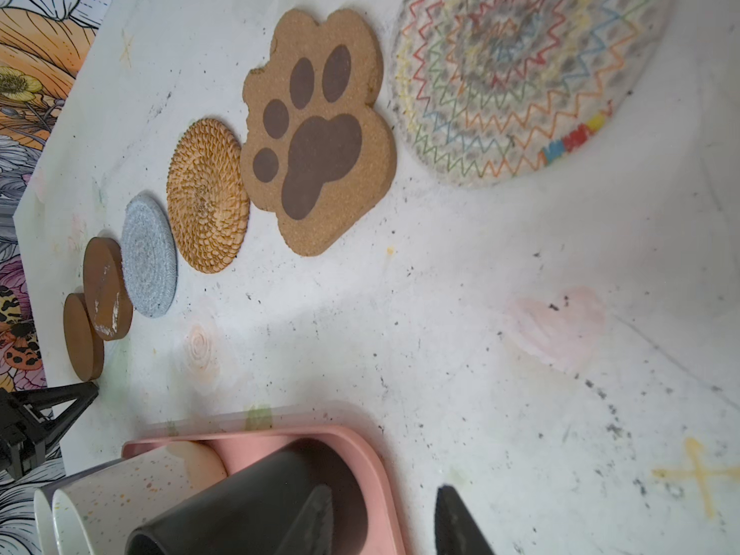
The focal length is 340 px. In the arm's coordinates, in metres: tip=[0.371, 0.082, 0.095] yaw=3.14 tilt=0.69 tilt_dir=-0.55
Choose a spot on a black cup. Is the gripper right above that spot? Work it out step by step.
Black cup: pixel (213, 547)
Going straight down, the gripper lands at: (477, 405)
Offset right in the image ≈ -0.084 m
Offset up in the image ≈ -0.049 m
Image right, in the arm's axes = (cos(yaw), sin(yaw)) = (cos(3.14), sin(3.14)) = (-1.000, 0.002)
Image up, in the arm's axes = (-sin(yaw), cos(yaw)) = (-0.002, -1.000)
Move = offset right · image right + offset up · image up = -0.084 · (-1.000, 0.002) + (-0.049) · (-0.002, -1.000) = (0.084, 0.049) m
Target = tip + move = (0.371, 0.082) + (0.084, 0.049) = (0.455, 0.131) m
Distance to move = √(0.084² + 0.049²) = 0.097 m
Lined up (within 0.02 m)? 0.097 ≥ 0.02, so no
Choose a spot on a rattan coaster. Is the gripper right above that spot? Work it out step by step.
Rattan coaster: pixel (206, 191)
Going straight down, the gripper lands at: (477, 405)
Offset right in the image ≈ -0.211 m
Offset up in the image ≈ 0.117 m
Image right, in the arm's axes = (cos(yaw), sin(yaw)) = (cos(3.14), sin(3.14)) = (-1.000, 0.002)
Image up, in the arm's axes = (-sin(yaw), cos(yaw)) = (-0.002, -1.000)
Move = offset right · image right + offset up · image up = -0.211 · (-1.000, 0.002) + 0.117 · (-0.002, -1.000) = (0.211, -0.117) m
Target = tip + move = (0.371, 0.082) + (0.211, -0.117) = (0.582, -0.035) m
Distance to move = √(0.211² + (-0.117)²) = 0.241 m
Lined up (within 0.02 m)? 0.241 ≥ 0.02, so no
